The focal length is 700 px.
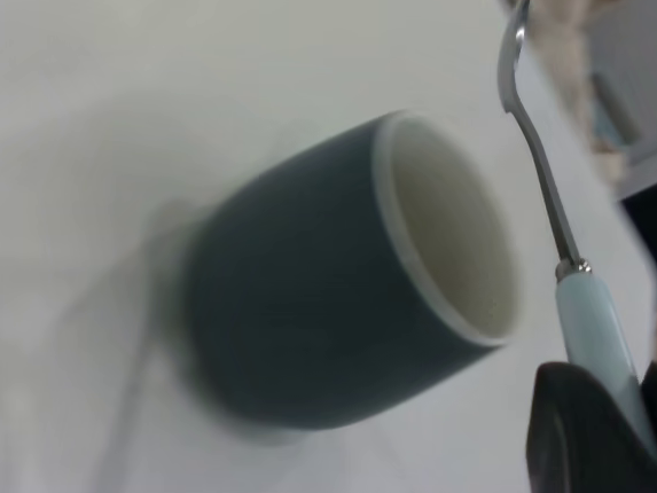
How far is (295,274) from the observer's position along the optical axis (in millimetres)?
198

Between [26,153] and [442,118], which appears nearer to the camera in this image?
[26,153]

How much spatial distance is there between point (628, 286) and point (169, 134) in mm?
470

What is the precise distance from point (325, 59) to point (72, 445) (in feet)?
0.83

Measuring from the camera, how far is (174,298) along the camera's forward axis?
239 millimetres

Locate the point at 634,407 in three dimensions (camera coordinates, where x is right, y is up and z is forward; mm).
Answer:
(51, -27, 118)

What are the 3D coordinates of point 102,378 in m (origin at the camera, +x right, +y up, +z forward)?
(-0.066, -0.039, 0.209)

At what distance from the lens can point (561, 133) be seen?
0.65 m

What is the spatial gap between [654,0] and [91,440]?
1575 millimetres

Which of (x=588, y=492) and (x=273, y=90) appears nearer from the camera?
(x=588, y=492)

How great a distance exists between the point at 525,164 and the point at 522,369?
0.676 ft

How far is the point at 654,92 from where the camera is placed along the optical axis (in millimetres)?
1490

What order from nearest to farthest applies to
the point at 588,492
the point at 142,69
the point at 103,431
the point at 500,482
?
1. the point at 588,492
2. the point at 103,431
3. the point at 142,69
4. the point at 500,482

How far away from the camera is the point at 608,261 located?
0.59 meters

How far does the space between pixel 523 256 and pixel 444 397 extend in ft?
0.56

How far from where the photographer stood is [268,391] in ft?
0.71

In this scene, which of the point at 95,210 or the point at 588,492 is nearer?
the point at 588,492

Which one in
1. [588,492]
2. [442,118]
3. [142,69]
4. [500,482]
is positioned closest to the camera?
[588,492]

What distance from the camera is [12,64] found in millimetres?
231

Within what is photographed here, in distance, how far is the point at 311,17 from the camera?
38.8 centimetres

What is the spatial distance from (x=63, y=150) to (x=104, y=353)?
0.226 ft

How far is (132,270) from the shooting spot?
0.765 feet

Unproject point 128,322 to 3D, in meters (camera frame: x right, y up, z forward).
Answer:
(-0.063, -0.024, 0.223)
